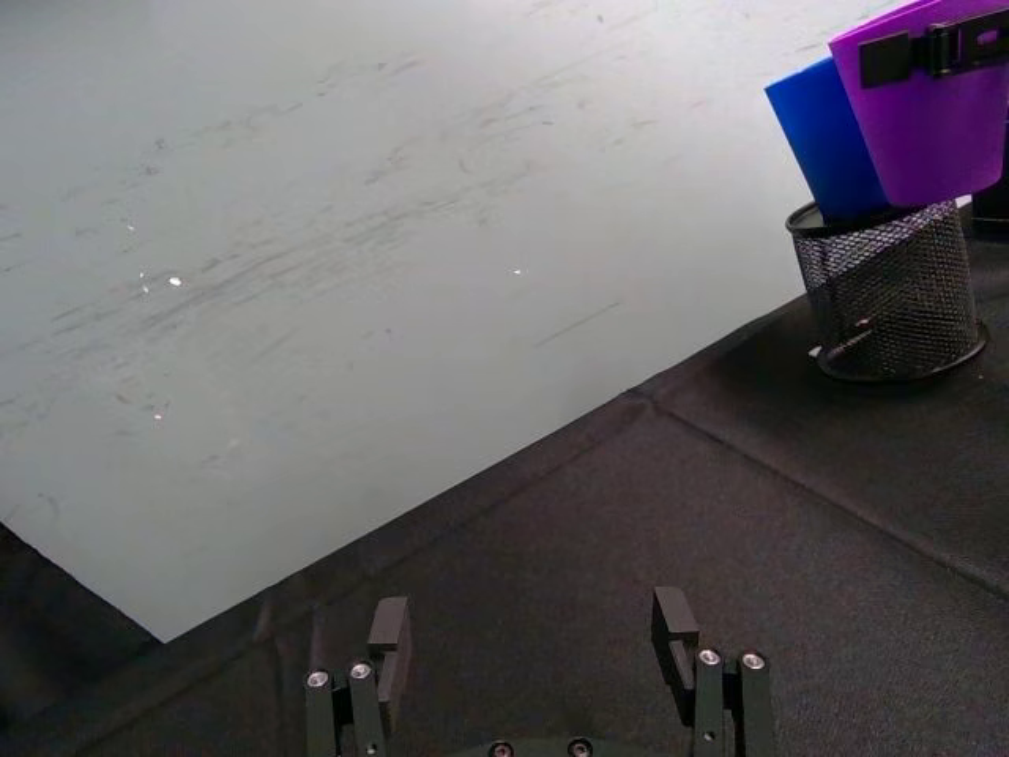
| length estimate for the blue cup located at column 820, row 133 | 8.2 cm |
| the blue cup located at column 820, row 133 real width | 3.6 cm |
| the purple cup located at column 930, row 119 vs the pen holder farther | The pen holder |
